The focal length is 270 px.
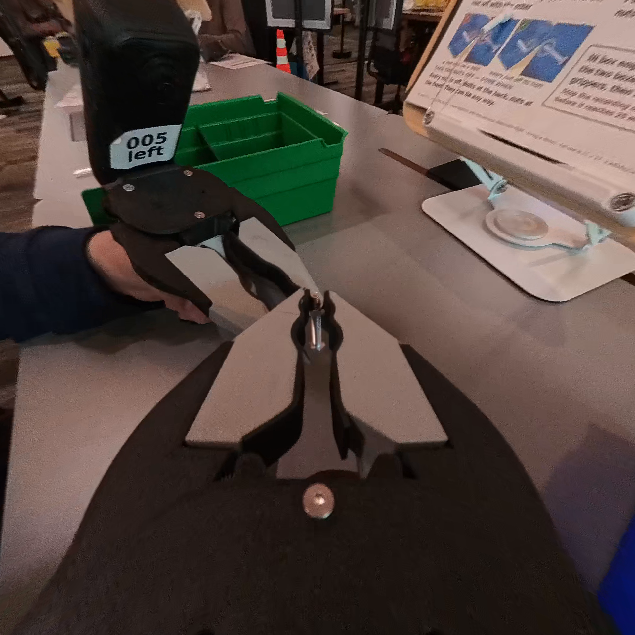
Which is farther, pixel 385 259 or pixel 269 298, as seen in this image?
pixel 385 259

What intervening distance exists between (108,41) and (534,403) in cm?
33.0

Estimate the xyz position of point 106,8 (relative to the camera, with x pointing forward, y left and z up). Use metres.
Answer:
(0.099, 0.078, 0.115)

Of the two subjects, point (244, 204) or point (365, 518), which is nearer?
point (365, 518)

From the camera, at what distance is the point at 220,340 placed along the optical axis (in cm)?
25.9

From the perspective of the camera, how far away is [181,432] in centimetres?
6.6

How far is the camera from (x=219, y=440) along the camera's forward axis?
0.210 feet

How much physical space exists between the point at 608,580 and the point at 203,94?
1.174m

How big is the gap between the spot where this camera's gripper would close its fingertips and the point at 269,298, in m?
0.058

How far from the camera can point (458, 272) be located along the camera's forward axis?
0.312 meters

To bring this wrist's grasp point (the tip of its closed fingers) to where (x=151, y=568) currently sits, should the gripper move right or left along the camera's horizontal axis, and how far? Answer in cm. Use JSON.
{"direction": "left", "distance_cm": 2.5}

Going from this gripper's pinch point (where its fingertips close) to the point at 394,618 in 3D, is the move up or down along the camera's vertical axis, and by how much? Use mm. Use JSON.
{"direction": "down", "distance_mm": 56}

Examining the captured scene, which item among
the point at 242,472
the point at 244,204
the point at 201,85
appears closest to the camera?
the point at 242,472

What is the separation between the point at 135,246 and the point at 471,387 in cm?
26.3

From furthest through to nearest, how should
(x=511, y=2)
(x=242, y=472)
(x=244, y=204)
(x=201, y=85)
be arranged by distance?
(x=201, y=85) > (x=511, y=2) > (x=244, y=204) > (x=242, y=472)

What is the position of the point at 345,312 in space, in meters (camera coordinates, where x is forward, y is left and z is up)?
(0.113, -0.012, 0.002)

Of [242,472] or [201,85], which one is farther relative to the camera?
[201,85]

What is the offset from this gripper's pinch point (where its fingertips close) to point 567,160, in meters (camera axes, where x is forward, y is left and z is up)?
(0.053, -0.194, 0.107)

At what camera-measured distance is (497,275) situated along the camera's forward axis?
30.7cm

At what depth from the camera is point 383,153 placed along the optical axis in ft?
1.707

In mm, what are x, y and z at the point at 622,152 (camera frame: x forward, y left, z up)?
(186, -213, 115)

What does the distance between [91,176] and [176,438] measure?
633 mm

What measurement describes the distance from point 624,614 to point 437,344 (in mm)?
174

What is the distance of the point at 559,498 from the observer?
177mm

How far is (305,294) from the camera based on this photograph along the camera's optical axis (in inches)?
4.99

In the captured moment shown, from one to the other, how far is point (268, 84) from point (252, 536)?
1.153m

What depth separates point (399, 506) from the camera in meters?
0.049
